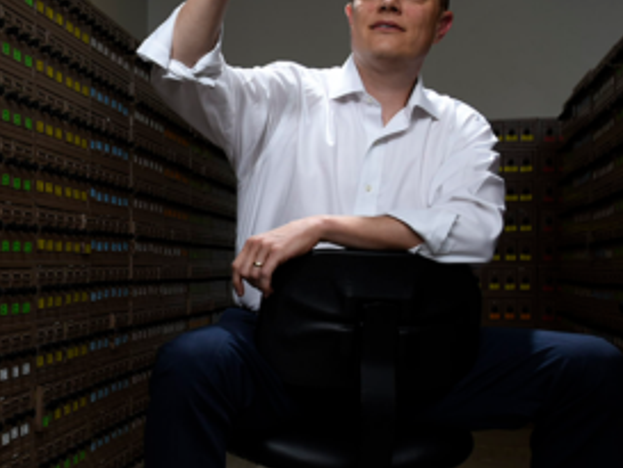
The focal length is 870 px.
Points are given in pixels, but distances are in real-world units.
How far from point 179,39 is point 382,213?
569 millimetres

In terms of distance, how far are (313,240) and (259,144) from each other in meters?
0.42

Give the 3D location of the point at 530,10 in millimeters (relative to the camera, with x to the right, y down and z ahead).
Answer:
(1196, -1259, 5322)

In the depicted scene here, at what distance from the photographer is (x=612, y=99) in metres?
3.64

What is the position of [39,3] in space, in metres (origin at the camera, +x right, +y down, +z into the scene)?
(-0.72, -0.62, 2.25)

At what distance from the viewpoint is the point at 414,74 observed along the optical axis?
2.12 metres

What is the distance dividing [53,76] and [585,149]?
2.62m

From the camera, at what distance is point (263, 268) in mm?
1592

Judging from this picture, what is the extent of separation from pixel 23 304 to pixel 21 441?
34 centimetres

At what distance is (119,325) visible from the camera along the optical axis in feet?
9.38

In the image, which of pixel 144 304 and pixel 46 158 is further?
pixel 144 304

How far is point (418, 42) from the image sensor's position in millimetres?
2060

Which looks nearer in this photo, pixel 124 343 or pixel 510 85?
pixel 124 343

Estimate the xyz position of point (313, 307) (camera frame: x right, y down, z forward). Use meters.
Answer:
(0.00, 0.13, 1.52)

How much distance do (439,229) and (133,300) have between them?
1517 millimetres

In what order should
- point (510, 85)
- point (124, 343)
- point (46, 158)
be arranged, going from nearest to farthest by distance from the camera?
point (46, 158) → point (124, 343) → point (510, 85)

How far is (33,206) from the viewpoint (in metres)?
2.15

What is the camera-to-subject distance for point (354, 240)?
1.74 m

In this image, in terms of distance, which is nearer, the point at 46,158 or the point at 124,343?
the point at 46,158

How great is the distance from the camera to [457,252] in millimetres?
1797

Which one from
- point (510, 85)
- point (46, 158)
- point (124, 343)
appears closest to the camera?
point (46, 158)

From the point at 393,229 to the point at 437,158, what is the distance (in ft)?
1.03

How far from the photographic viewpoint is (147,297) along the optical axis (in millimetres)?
3174
